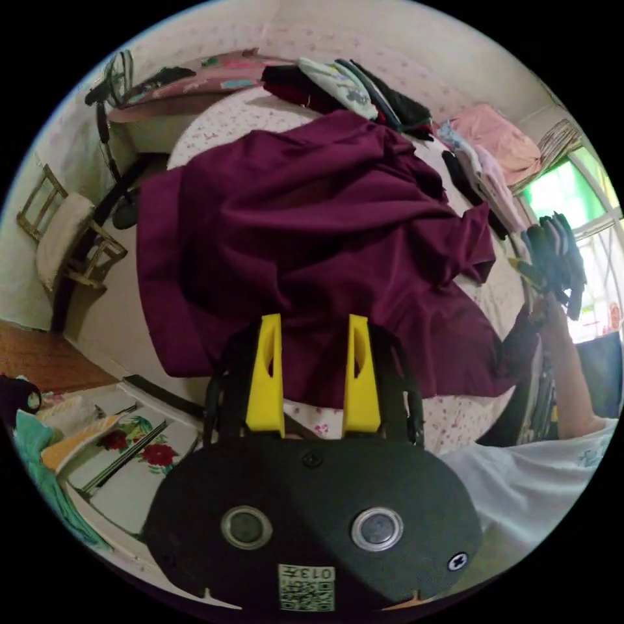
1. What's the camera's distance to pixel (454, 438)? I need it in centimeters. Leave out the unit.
23.9
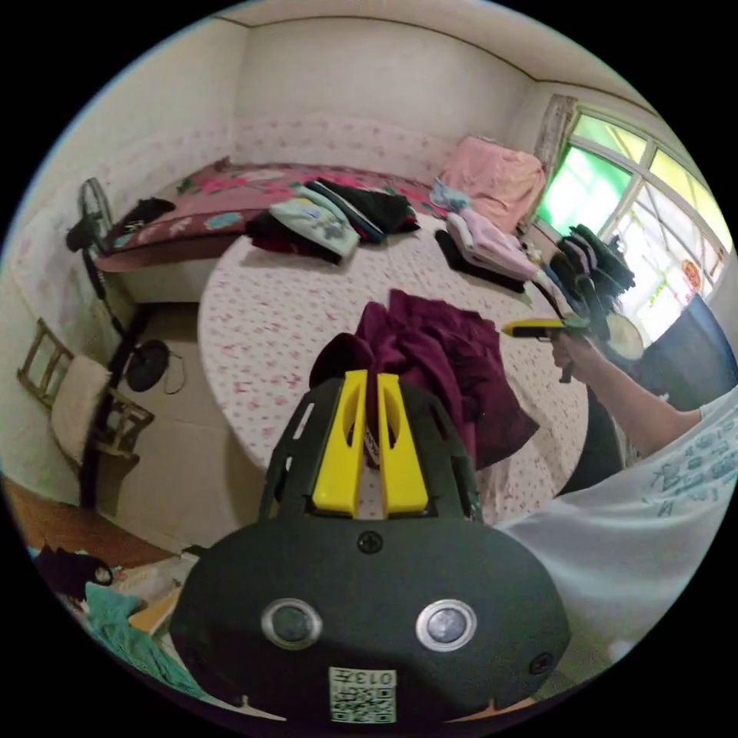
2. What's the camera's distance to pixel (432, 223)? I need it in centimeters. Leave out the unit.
93.0
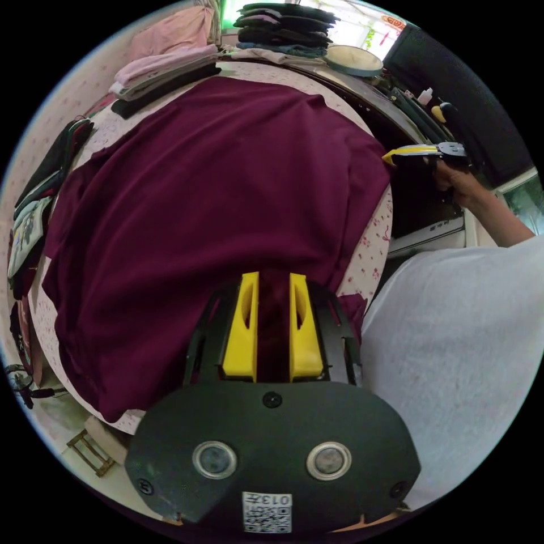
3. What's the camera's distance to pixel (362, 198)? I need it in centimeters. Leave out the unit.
25.1
